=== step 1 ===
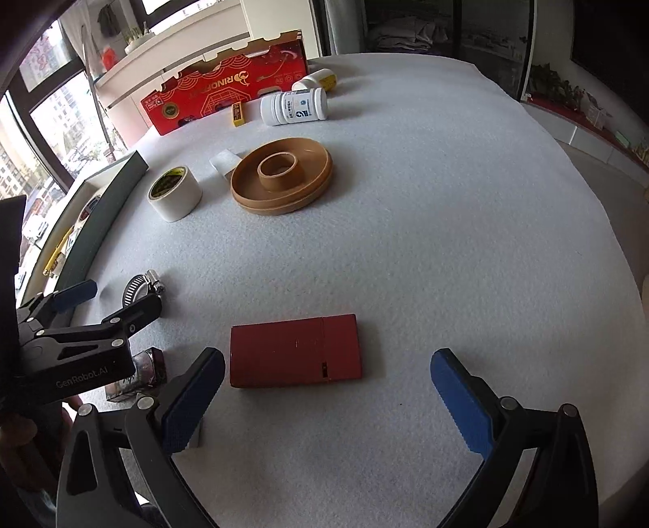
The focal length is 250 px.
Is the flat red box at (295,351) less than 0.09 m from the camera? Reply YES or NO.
NO
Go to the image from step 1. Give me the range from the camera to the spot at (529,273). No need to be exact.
around 0.13 m
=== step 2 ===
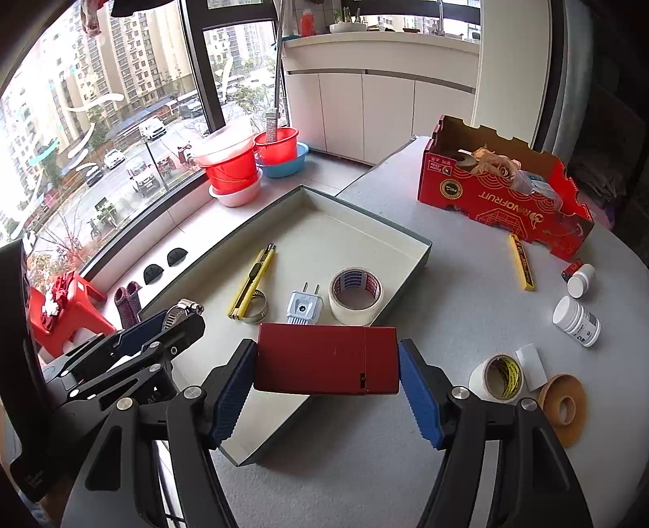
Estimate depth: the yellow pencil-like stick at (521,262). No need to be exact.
around 0.26 m
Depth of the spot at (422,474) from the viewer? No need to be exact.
around 0.15 m
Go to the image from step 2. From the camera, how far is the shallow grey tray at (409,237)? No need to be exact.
around 0.27 m
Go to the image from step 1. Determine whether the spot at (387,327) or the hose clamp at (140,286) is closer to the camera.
the spot at (387,327)
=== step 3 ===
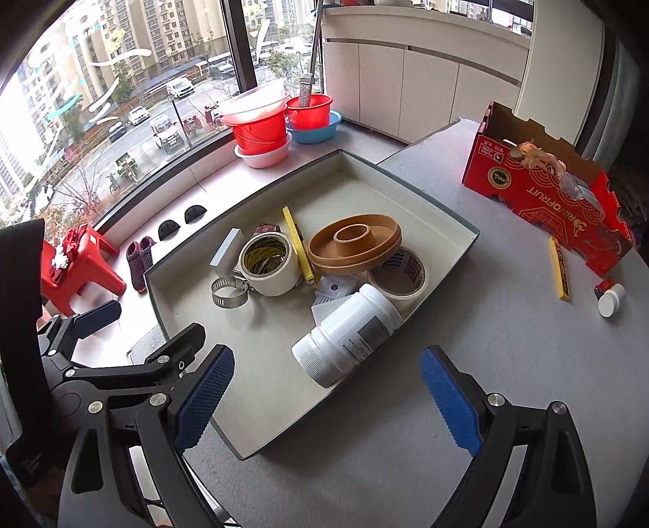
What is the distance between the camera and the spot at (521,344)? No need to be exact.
around 0.18 m
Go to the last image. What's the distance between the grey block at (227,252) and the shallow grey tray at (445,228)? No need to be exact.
around 0.23 m
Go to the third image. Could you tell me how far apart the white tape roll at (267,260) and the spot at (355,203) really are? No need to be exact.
around 0.13 m
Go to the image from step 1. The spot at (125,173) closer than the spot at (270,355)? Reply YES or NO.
NO
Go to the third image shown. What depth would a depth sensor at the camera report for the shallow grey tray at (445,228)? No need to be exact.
around 0.24 m
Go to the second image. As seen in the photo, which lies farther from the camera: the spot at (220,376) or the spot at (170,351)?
the spot at (170,351)
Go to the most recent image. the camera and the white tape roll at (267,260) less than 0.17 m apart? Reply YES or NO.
NO
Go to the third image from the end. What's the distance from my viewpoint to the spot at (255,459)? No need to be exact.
around 0.10 m
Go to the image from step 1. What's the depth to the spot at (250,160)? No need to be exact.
around 0.19 m
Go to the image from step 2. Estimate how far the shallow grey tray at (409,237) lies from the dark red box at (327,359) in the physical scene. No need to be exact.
around 0.21 m
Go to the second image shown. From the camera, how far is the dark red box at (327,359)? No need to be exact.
around 0.11 m
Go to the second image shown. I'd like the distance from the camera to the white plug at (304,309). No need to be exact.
around 0.23 m
